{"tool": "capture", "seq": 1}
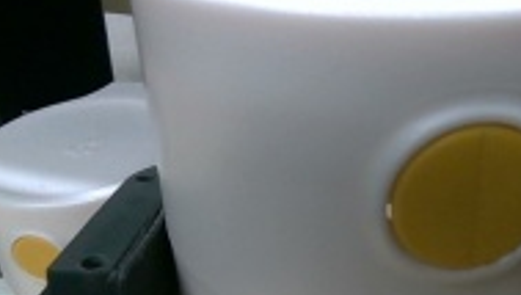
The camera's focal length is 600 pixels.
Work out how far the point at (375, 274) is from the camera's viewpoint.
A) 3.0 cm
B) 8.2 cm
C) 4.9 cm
C
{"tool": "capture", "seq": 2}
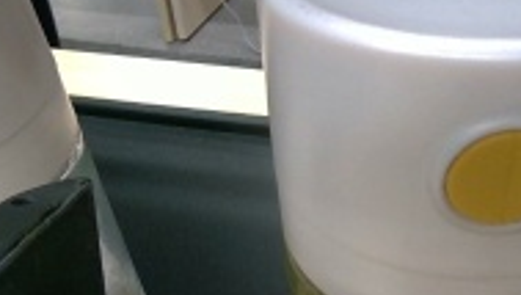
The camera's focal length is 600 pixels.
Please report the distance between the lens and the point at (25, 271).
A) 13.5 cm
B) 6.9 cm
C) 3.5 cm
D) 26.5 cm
B
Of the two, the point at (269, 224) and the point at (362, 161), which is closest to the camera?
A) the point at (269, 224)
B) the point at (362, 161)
B
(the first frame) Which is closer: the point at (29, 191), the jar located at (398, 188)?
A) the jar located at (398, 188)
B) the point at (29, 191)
A
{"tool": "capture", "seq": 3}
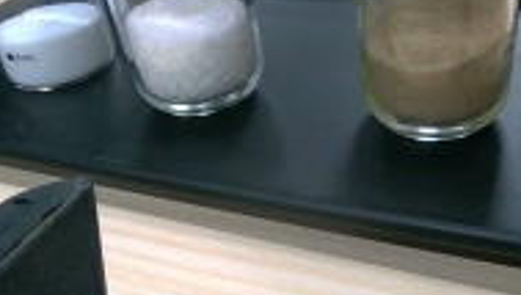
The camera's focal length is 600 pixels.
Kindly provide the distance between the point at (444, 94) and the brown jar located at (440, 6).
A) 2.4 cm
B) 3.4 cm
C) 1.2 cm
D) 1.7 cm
B
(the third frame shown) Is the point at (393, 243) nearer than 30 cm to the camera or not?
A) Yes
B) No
A
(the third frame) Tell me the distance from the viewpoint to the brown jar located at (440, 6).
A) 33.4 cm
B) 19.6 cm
B
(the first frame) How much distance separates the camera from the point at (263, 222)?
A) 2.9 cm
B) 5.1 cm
B
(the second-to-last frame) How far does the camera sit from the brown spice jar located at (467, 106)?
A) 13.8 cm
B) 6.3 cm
B
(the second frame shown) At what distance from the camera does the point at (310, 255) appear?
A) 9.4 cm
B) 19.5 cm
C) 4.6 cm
A
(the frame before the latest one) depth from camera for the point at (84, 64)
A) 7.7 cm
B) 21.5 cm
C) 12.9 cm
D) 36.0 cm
D
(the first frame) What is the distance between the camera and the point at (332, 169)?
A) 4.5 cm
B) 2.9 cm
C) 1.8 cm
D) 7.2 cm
A
